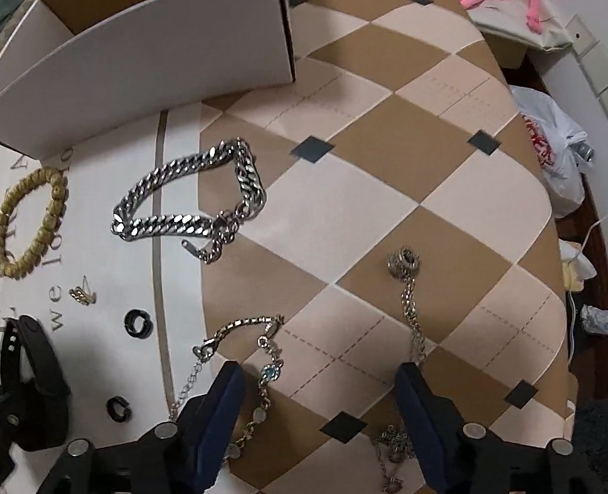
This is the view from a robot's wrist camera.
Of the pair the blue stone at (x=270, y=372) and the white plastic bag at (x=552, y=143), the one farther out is the white plastic bag.
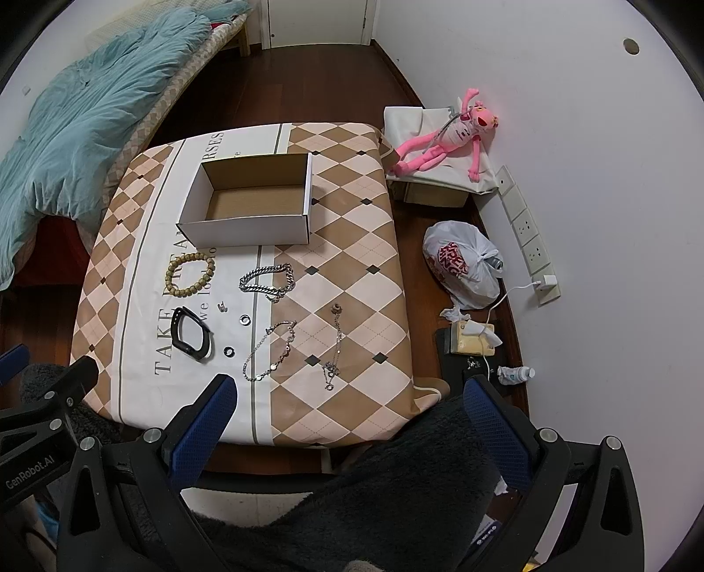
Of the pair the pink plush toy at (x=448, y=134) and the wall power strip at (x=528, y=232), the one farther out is the pink plush toy.
